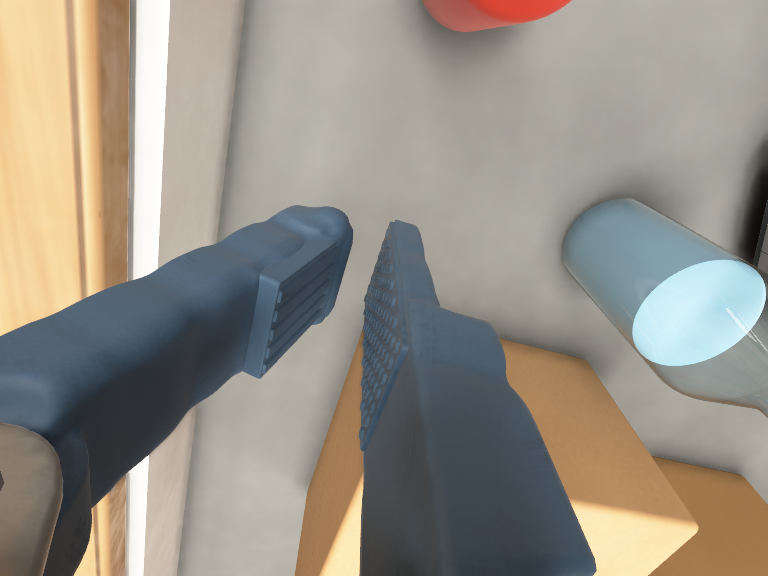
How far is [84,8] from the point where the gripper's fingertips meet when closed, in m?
0.226

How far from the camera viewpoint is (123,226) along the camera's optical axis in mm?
321

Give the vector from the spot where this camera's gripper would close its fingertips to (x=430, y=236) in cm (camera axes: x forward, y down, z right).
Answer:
(38.6, -5.5, 6.2)

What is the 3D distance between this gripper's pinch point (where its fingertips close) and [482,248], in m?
0.418

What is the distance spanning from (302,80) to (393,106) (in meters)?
0.099

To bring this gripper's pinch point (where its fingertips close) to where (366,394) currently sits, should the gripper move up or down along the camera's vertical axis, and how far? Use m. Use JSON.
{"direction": "down", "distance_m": 0.034}

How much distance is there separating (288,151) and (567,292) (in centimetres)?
40.5

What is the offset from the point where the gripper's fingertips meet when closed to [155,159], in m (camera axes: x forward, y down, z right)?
(0.167, -0.086, -0.166)

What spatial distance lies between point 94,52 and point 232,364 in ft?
0.808

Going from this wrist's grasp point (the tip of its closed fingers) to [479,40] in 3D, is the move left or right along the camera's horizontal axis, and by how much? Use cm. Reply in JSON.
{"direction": "right", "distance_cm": 10.0}

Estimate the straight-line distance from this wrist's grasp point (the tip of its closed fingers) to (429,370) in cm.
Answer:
7.8

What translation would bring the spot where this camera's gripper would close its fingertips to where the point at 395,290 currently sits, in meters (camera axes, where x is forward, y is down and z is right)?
(-0.045, 0.010, 0.006)

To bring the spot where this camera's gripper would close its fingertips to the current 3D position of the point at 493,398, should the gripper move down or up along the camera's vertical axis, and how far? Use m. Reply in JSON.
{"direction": "down", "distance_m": 0.028}

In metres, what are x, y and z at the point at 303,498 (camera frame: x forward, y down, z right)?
(0.787, 0.393, -0.150)

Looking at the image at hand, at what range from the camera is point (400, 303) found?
9.2 cm

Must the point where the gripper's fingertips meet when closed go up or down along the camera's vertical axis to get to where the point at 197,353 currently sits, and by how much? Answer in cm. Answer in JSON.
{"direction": "down", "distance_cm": 2.2}

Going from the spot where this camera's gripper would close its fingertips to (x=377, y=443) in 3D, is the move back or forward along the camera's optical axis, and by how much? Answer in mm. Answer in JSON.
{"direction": "back", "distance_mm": 60}

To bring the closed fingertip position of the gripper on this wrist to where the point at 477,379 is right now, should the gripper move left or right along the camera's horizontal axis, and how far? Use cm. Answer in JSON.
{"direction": "right", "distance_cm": 2.0}

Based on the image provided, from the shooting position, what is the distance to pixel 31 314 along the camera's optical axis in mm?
318

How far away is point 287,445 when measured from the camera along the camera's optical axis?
0.715 m
